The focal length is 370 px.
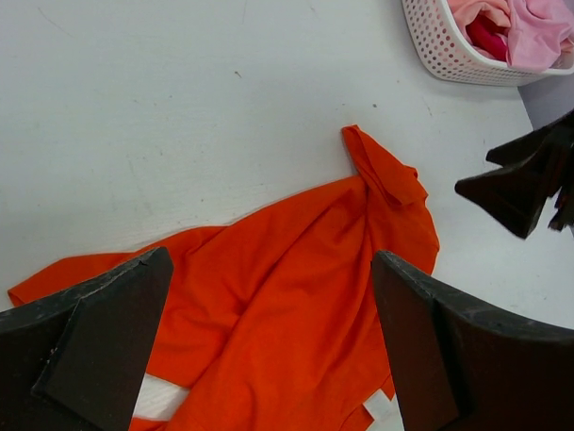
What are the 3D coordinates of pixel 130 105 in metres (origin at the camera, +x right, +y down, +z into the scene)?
(-0.160, -0.112, 0.373)

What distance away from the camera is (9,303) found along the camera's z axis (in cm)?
29.3

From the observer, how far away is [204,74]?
1.377ft

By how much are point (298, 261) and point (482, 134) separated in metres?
0.44

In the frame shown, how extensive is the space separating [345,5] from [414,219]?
1.114 feet

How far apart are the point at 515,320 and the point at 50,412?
0.10 m

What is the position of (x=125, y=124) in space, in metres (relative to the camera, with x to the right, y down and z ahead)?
(-0.162, -0.092, 0.367)

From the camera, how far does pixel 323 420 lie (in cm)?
37.4

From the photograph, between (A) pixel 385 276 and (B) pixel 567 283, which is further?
(B) pixel 567 283

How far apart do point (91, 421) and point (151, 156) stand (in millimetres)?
314

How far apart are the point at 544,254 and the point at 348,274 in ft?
1.40

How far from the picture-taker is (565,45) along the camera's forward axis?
62.7cm

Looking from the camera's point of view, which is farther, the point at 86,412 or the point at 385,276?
the point at 385,276

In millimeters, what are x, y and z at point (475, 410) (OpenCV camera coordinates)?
(37, 38, 71)

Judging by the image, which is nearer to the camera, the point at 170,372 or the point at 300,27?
the point at 170,372

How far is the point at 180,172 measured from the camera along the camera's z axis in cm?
38.1

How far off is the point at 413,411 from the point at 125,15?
1.470 feet

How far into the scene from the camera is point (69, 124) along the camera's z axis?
1.125 feet

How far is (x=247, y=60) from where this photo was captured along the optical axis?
0.45m

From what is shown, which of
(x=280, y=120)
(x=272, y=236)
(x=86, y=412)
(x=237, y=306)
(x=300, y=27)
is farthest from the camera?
(x=300, y=27)

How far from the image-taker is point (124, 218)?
13.66 inches

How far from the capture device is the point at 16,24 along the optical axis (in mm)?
342

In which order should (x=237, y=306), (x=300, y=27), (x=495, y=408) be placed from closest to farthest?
1. (x=495, y=408)
2. (x=237, y=306)
3. (x=300, y=27)
